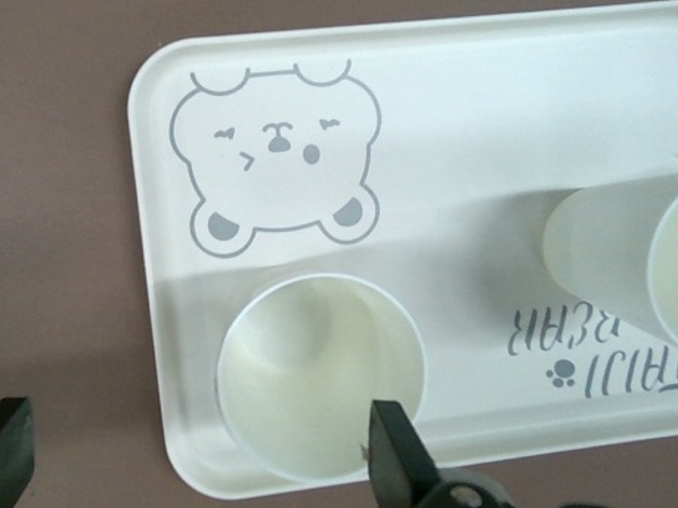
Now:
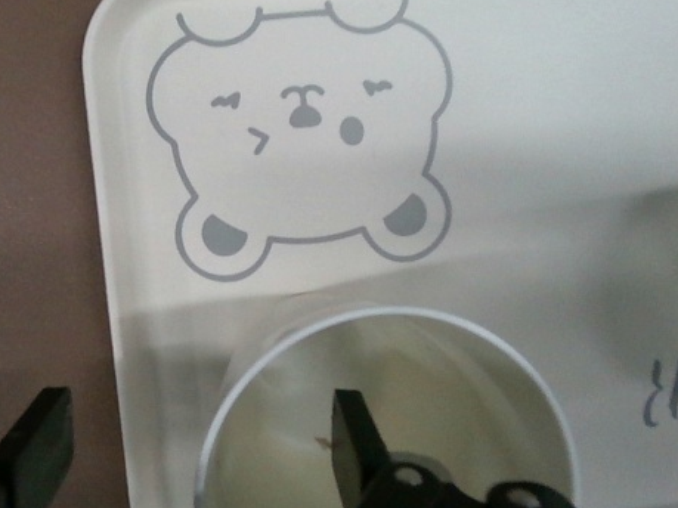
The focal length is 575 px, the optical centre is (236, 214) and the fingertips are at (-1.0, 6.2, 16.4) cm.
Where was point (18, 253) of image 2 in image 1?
[80, 238]
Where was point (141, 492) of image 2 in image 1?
[167, 400]
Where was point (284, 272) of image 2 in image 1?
[264, 251]
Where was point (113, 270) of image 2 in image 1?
[149, 251]
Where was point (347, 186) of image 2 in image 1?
[308, 192]
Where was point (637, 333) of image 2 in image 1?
[504, 292]
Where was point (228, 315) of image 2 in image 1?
[226, 280]
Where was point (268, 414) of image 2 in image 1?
[252, 345]
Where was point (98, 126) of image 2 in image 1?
[138, 151]
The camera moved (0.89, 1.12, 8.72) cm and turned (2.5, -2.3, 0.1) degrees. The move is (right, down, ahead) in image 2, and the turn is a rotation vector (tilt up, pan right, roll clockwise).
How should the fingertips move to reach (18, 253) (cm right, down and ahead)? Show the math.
Same point in image 1: (80, 238)
Lens distortion: small
Corrected for the turn = (80, 238) rotated by (-2.5, 2.3, -0.1) degrees = (104, 263)
Shift in x = 104 - 18 = 86 px
Pixels from centre = 104 - 236 = -132 px
Depth = (focal length * move right - pixels from centre * move ahead) / shift = (575 * 0.89 - (-132) * 8.72) / 86 = (511.75 - (-1151.04)) / 86 = 1662.79 / 86 = 19.3 cm
Right of the camera = (x - centre x) * depth / focal length = (18 - 236) * 19.3 / 575 = -7.3 cm
Down from the camera = (y - centre y) * depth / focal length = (253 - 214) * 19.3 / 575 = 1.3 cm
From the fingertips = (right, down, depth) - fingertips = (-7.3, 1.3, 19.3) - (-1.0, 6.2, 16.4) = (-6.3, -4.9, 2.9) cm
If I closed now, would that point be between the fingertips? no
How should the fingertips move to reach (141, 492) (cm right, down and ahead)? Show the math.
Same point in image 1: (167, 400)
Lens distortion: small
Corrected for the turn = (167, 400) rotated by (-2.5, 2.3, -0.1) degrees = (190, 427)
Shift in y = 427 - 492 = -65 px
Pixels from centre = 427 - 214 = 213 px
Depth = (focal length * move down - pixels from centre * move ahead) / shift = (575 * 1.12 - 213 * 8.72) / (-65) = (644 - 1857.36) / (-65) = -1213.36 / (-65) = 18.7 cm
Right of the camera = (x - centre x) * depth / focal length = (141 - 236) * 18.7 / 575 = -3.1 cm
Down from the camera = (y - centre y) * depth / focal length = (492 - 214) * 18.7 / 575 = 9.0 cm
From the fingertips = (right, down, depth) - fingertips = (-3.1, 9.0, 18.7) - (-1.0, 6.2, 16.4) = (-2.1, 2.8, 2.3) cm
If I closed now, would that point be between the fingertips? no
